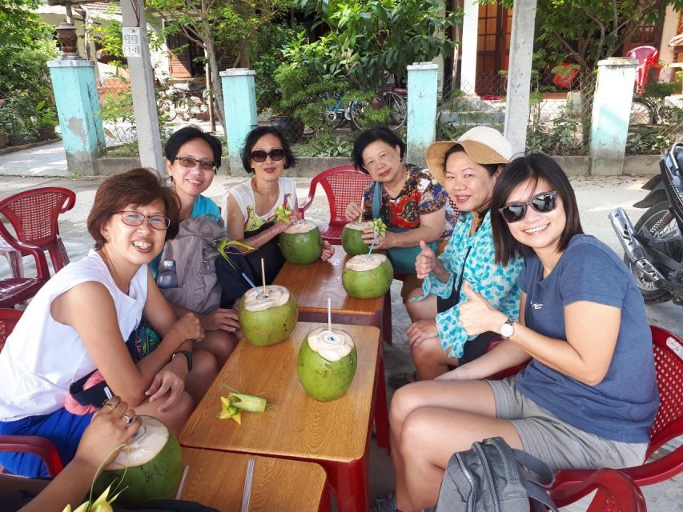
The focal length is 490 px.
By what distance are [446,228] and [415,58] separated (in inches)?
201

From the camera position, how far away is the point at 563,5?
25.2 ft

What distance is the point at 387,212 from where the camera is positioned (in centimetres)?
288

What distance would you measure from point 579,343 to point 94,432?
1.25 metres

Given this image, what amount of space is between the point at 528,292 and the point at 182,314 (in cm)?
138

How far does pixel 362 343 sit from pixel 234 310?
0.65m

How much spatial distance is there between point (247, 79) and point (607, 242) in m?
4.87

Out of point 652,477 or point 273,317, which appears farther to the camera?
point 273,317

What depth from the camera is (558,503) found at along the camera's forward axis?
1211mm

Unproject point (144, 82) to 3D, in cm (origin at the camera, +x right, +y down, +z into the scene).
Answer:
(-186, -164, 468)

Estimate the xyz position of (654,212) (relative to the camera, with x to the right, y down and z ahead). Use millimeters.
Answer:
(2133, -297, 3371)

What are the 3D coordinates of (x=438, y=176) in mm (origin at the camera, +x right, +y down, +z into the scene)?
(469, -386, 2395)

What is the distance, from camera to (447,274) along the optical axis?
2324 millimetres

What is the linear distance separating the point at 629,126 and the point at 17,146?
36.6ft

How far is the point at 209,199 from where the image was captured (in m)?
2.61

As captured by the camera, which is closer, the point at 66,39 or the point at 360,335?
the point at 360,335

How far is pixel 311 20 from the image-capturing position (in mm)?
10758

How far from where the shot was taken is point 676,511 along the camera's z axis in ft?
6.09

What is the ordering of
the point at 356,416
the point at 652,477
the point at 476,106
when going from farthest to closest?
the point at 476,106 > the point at 356,416 > the point at 652,477

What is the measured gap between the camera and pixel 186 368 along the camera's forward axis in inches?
69.3

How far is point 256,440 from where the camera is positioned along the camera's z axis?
135 cm

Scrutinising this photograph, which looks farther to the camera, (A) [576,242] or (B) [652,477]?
(A) [576,242]

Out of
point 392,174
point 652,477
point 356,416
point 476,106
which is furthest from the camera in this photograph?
point 476,106
